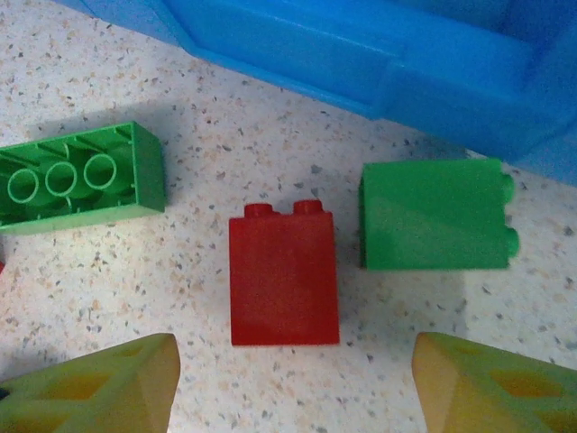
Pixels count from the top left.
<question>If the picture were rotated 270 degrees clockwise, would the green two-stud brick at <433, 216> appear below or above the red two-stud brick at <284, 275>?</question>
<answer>above</answer>
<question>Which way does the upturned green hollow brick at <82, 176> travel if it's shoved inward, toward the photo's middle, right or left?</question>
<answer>right</answer>
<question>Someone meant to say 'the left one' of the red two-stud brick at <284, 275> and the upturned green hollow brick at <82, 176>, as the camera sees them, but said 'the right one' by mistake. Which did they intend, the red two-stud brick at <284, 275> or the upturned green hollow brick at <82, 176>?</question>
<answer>the upturned green hollow brick</answer>
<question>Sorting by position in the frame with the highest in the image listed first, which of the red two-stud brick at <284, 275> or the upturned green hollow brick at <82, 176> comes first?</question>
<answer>the upturned green hollow brick</answer>
